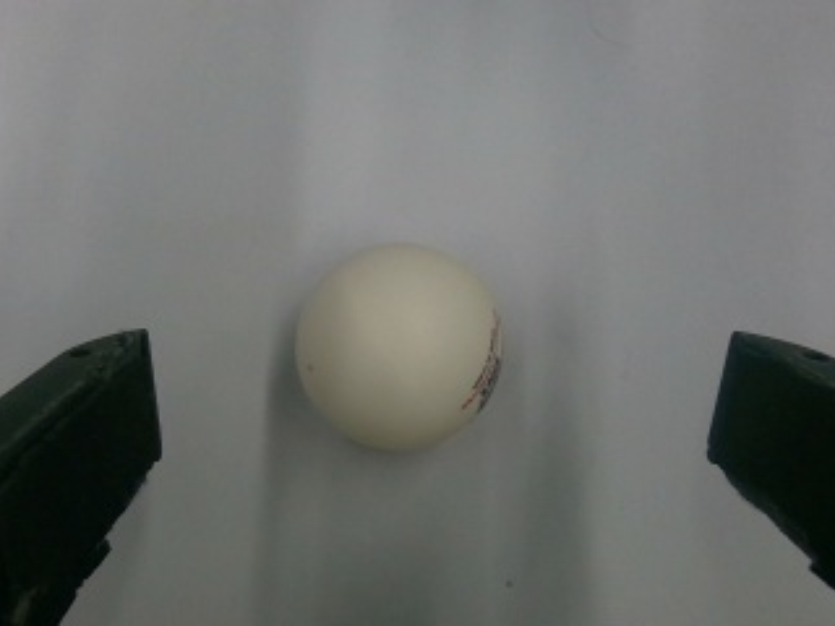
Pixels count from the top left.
### How much is the width of the ball? Tell me briefly.
Just about 3.8 cm.

